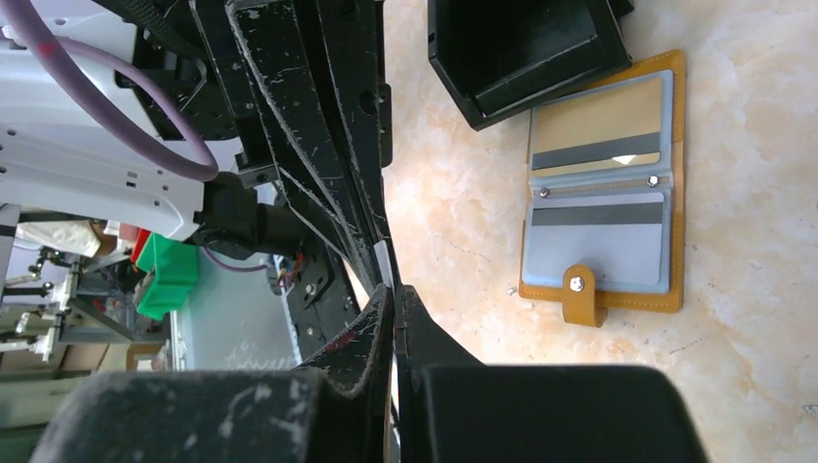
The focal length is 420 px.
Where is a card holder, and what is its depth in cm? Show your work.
Pixel: (603, 229)
Endpoints: (528, 187), (683, 188)
Size in the image = √((683 − 528)² + (188 − 187)²) = 155 px
Real size ≈ 9.8 cm
Distance from the camera = focal length × real size / size in the image = 420 × 9.8 / 155 = 26.6 cm
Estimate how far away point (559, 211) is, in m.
0.286
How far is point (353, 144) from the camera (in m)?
0.163
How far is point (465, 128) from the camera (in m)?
0.378
